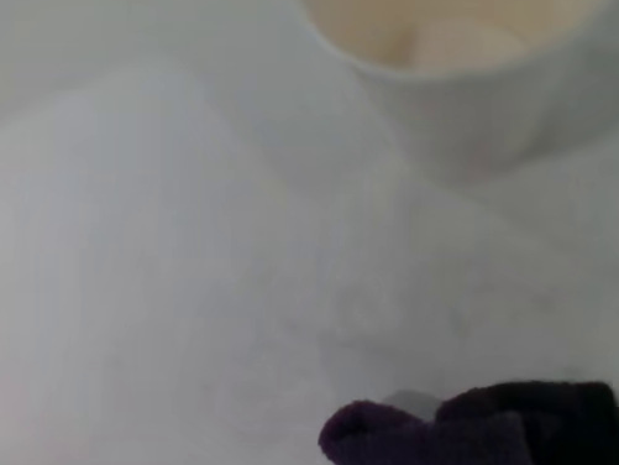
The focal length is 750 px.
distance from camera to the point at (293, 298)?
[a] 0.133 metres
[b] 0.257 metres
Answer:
b
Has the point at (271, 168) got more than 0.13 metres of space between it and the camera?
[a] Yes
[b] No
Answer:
a
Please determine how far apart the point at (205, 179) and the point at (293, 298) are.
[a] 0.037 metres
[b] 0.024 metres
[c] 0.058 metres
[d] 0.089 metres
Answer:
c
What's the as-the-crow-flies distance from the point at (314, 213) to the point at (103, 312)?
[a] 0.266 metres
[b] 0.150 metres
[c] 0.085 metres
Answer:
c
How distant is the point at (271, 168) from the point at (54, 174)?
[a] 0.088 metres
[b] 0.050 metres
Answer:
a
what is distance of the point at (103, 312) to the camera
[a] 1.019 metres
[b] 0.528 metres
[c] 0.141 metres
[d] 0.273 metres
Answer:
d
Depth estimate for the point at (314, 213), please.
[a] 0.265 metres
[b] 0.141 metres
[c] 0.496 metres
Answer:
a
